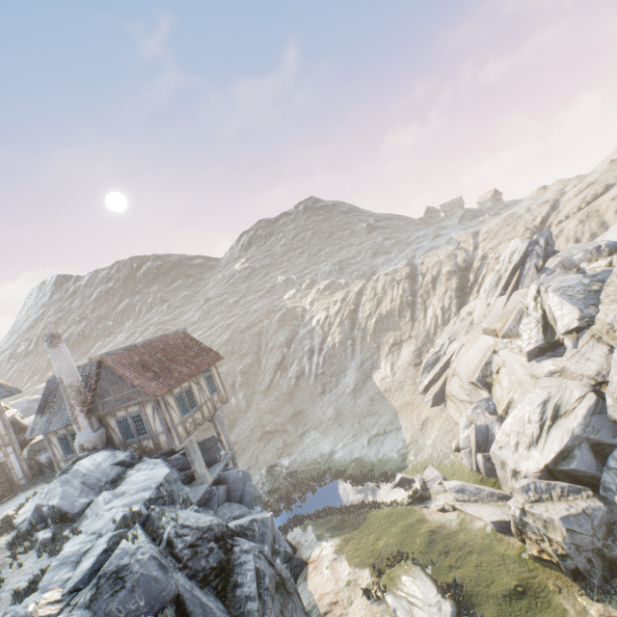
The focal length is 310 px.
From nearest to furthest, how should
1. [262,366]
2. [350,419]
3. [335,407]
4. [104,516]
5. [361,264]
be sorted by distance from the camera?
[104,516] → [350,419] → [335,407] → [262,366] → [361,264]

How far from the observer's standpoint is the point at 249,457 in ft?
106

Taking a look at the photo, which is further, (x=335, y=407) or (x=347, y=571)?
(x=335, y=407)

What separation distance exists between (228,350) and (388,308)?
2842cm

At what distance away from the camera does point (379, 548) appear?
16078 mm

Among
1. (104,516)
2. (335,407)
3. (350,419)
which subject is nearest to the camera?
(104,516)

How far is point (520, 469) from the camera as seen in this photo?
1559 cm

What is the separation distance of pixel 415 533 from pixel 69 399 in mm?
19722

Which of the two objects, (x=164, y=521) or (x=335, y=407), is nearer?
(x=164, y=521)

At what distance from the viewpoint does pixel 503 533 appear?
1470 centimetres

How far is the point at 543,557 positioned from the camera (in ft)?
41.7

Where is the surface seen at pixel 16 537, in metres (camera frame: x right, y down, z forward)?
(-11.74, 9.22, 12.42)

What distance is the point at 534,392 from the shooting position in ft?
58.6

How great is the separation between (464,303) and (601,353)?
73.0 ft

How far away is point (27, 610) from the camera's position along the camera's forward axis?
7344 millimetres

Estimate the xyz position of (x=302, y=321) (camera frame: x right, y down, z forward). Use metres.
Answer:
(-1.13, 2.36, 55.84)

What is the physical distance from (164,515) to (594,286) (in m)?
24.7

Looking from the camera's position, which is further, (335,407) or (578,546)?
(335,407)

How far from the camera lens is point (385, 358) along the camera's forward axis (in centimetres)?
3772

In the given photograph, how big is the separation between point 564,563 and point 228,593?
12.5 m

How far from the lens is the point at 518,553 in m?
13.4

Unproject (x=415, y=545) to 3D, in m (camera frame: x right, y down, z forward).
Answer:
(5.31, 11.69, 15.24)

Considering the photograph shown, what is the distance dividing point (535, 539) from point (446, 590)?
433 centimetres
